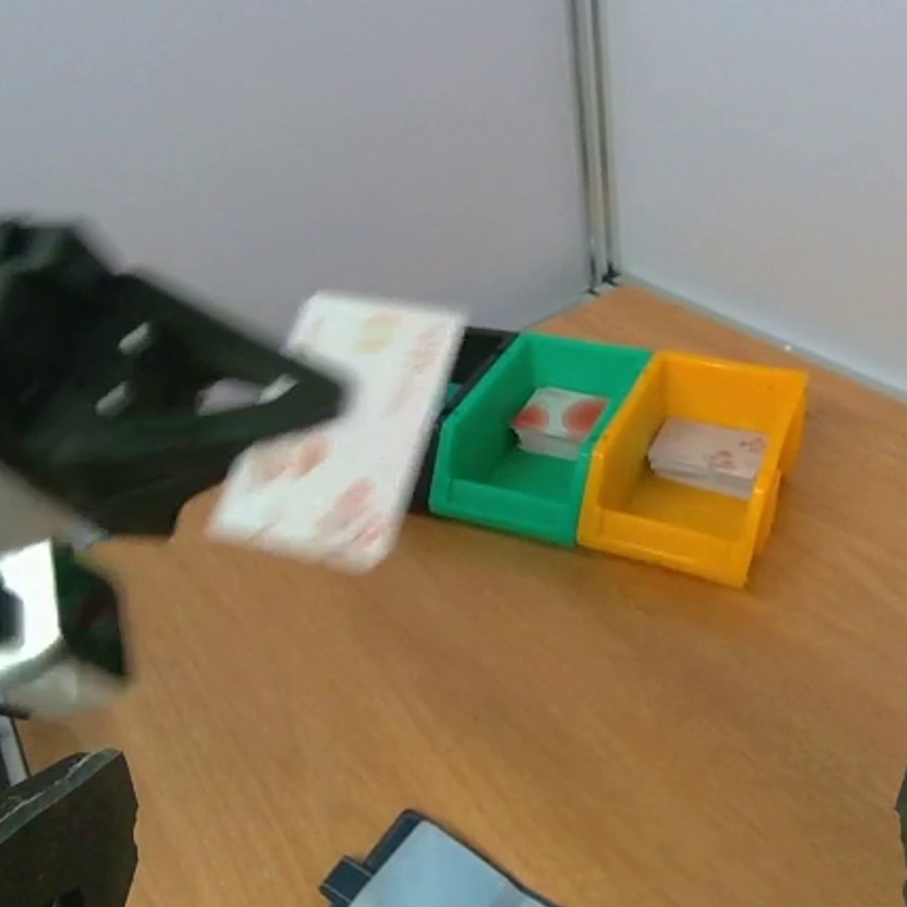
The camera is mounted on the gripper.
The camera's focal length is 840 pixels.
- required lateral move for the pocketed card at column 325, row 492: Left.
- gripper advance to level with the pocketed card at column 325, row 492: 0.15m.
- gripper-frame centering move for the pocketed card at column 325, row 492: 0.05m to the left, then 0.03m down.
